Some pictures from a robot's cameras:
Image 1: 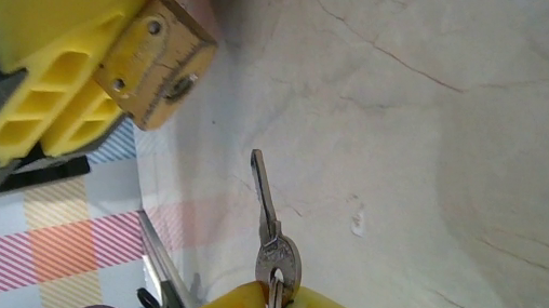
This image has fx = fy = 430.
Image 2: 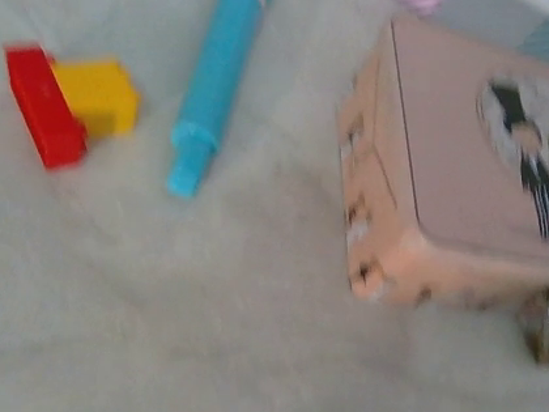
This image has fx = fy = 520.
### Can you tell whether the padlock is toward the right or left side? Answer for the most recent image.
right

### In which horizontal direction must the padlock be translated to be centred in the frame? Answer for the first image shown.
right

